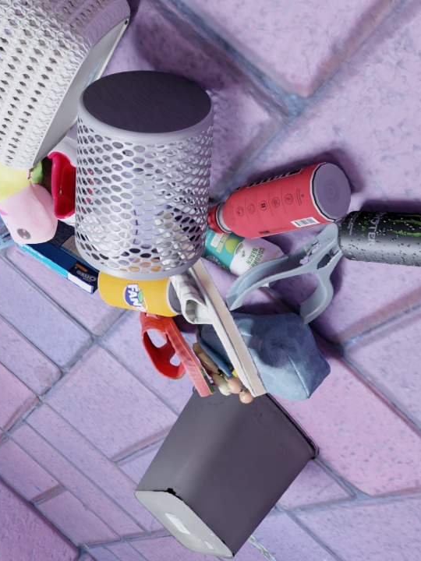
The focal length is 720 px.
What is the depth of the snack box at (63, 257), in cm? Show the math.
Edges: (20, 244), (94, 292)
Actual size across the view ≈ 13.7 cm
Apparent size = √((94 - 20)² + (292 - 244)²) = 88 px
Distance = focal length × actual size / apparent size = 720 × 13.7 / 88 = 112.1 cm
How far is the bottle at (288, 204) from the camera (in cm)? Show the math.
Edges: (209, 225), (350, 186)
Actual size across the view ≈ 16.2 cm
Apparent size = √((350 - 209)² + (225 - 186)²) = 146 px
Distance = focal length × actual size / apparent size = 720 × 16.2 / 146 = 79.9 cm
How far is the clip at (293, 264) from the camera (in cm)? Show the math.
Edges: (229, 309), (340, 247)
Actual size across the view ≈ 14.6 cm
Apparent size = √((340 - 229)² + (309 - 247)²) = 127 px
Distance = focal length × actual size / apparent size = 720 × 14.6 / 127 = 82.8 cm
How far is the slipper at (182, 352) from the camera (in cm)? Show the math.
Edges: (148, 314), (201, 396)
Actual size across the view ≈ 14.5 cm
Apparent size = √((201 - 148)² + (396 - 314)²) = 98 px
Distance = focal length × actual size / apparent size = 720 × 14.5 / 98 = 106.5 cm
